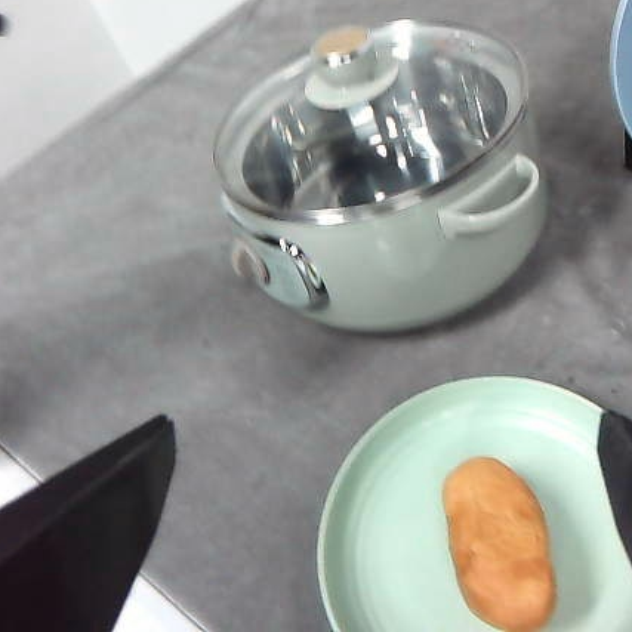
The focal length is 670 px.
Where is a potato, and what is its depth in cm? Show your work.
Position in the image: (495, 512)
Edges: (452, 552), (547, 537)
Size in pixels = √((547 − 452)² + (552 − 537)²) = 96 px
Real size ≈ 4.9 cm
Depth = focal length × real size / size in pixels = 670 × 4.9 / 96 = 34.2 cm
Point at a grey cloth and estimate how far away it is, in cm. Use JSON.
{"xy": [76, 307], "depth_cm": 64.2}
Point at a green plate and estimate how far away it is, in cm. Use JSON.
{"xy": [385, 569], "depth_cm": 39.3}
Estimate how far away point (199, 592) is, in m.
0.419
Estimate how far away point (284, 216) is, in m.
0.441
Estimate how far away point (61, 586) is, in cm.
8.8
